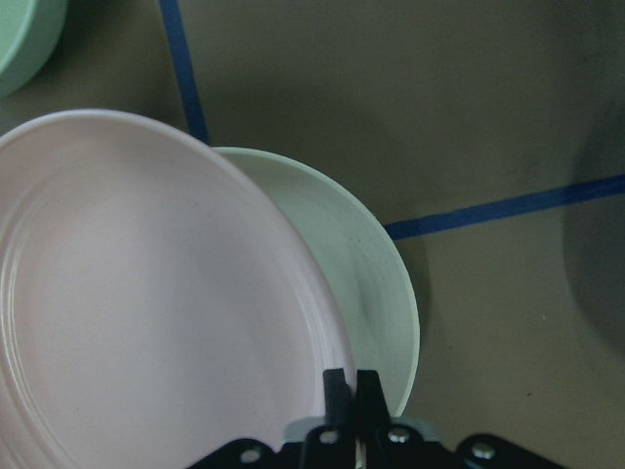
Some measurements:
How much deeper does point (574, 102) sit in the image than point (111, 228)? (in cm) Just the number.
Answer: 5.2
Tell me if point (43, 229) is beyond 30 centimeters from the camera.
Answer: no
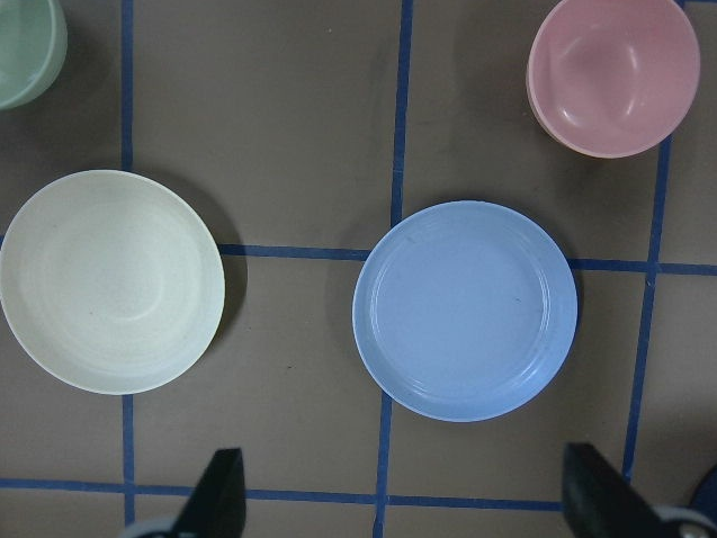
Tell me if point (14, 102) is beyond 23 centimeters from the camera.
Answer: yes
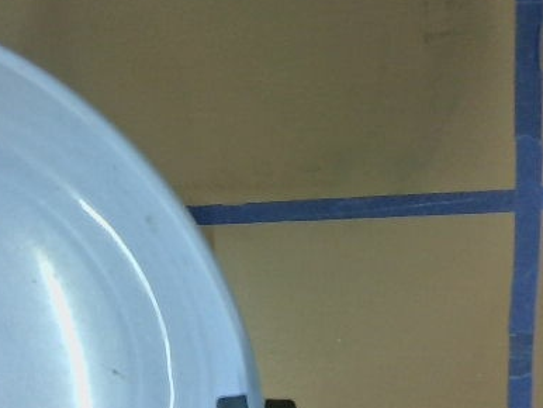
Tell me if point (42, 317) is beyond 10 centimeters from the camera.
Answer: yes
